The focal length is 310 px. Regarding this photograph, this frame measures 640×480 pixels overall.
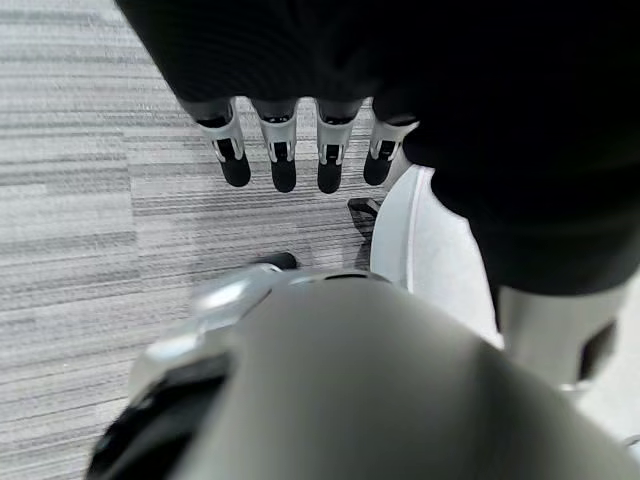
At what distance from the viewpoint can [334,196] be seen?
2.364ft

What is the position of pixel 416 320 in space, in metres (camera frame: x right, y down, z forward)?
(0.053, 0.037, 0.185)

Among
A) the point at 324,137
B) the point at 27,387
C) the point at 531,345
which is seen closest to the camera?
the point at 531,345

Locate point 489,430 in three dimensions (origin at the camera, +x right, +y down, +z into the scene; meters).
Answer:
(0.042, 0.045, 0.081)

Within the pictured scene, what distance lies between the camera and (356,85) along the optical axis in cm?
6.6

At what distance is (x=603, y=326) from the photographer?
0.266 ft

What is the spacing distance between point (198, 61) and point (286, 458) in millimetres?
122

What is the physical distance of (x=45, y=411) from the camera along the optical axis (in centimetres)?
53.7

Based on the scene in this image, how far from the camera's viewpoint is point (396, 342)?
16.3 cm

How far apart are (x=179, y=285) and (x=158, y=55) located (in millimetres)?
609

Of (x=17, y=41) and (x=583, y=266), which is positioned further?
(x=17, y=41)

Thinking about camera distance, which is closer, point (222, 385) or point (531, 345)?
point (531, 345)

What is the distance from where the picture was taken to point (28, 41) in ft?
1.951

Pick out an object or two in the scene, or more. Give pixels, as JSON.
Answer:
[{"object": "grey striped floor", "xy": [80, 200]}]

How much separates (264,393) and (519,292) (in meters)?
0.108

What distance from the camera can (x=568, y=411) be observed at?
0.097 meters

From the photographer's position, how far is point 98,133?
0.609m

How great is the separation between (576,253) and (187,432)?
0.482 feet
